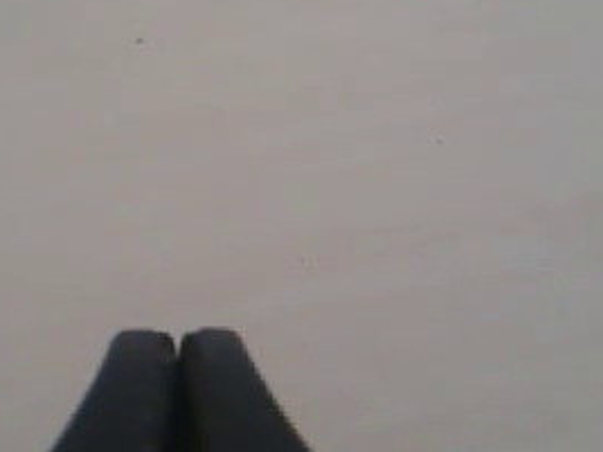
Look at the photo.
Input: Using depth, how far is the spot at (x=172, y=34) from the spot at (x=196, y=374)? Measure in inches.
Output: 19.0
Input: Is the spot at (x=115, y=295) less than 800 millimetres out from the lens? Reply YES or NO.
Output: YES
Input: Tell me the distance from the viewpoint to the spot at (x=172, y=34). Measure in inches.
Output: 22.5
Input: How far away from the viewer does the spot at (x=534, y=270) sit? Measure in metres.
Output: 0.413
